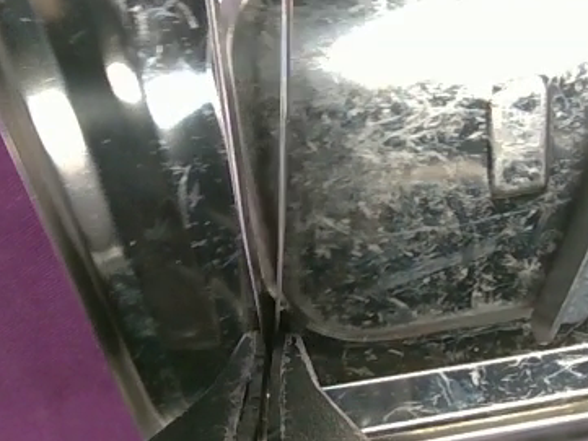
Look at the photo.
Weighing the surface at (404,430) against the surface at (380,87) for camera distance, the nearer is the surface at (380,87).
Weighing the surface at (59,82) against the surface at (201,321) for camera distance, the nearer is the surface at (59,82).
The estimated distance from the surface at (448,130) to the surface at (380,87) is 0.017 metres.
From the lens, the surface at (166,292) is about 0.143 metres away.
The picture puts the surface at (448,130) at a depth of 0.126 metres.
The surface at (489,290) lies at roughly 0.145 metres from the camera.
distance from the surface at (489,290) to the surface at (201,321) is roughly 0.067 metres
